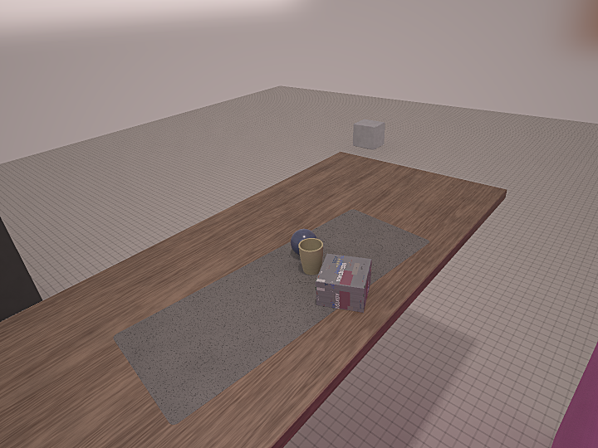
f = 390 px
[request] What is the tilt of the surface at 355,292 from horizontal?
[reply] About 90 degrees.
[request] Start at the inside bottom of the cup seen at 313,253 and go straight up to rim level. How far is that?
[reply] About 60 mm.
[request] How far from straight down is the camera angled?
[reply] About 60 degrees.
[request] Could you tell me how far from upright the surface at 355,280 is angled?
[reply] About 90 degrees.
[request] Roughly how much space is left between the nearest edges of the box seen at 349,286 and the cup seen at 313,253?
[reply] About 15 mm.
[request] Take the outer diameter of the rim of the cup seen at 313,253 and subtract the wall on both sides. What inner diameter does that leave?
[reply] About 44 mm.
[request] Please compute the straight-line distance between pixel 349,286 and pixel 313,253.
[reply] About 119 mm.
